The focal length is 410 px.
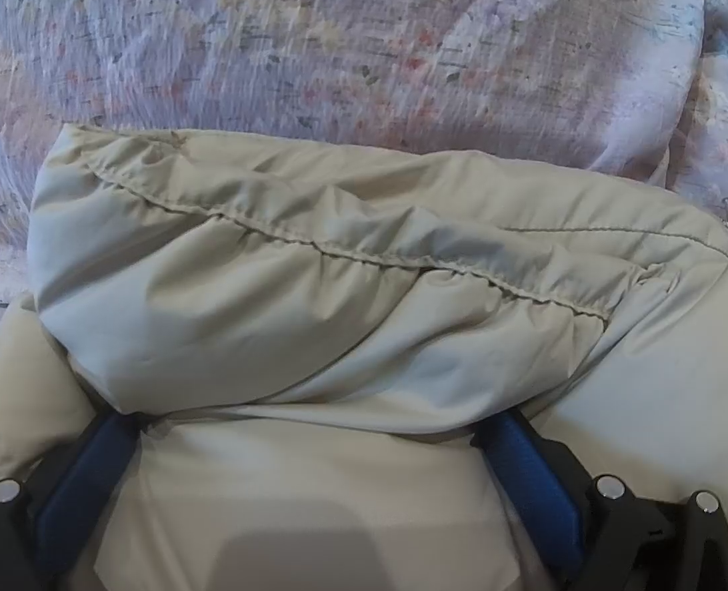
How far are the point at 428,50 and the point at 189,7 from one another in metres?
0.085

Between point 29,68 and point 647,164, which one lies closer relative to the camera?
point 29,68

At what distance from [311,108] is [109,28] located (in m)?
0.086

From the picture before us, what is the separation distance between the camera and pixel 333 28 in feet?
0.381

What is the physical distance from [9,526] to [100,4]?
16.7cm

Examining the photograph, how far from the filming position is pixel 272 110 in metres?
0.131

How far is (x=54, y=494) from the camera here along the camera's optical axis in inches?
2.25

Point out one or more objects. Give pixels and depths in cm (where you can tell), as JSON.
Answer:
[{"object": "beige puffy jacket", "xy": [326, 282]}, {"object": "crumpled floral duvet", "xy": [285, 2], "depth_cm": 10.9}]

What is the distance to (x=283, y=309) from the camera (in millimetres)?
85

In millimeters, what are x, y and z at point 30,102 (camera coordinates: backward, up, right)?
(-118, 85, -141)

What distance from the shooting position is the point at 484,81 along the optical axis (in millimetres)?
132

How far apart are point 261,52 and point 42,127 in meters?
0.103

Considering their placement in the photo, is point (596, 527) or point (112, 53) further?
point (112, 53)

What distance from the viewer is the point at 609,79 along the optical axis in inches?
5.58

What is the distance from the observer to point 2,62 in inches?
4.15

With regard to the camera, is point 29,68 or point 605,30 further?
point 605,30

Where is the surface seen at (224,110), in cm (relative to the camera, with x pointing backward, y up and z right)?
(-13.0, 6.7, -4.8)

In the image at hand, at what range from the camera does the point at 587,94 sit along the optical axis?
142mm
